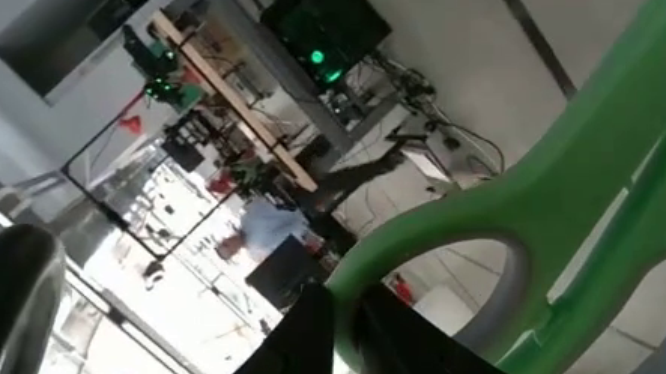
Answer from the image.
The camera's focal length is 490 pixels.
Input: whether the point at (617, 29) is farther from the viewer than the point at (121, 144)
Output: No
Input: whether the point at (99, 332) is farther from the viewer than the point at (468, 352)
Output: Yes
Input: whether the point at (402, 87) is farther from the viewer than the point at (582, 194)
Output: Yes
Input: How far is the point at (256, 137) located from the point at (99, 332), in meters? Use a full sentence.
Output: The estimated distance from the point at (99, 332) to the point at (256, 137) is 2.00m.
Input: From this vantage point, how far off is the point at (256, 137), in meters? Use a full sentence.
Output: From where the picture was taken, the point at (256, 137) is about 2.66m away.
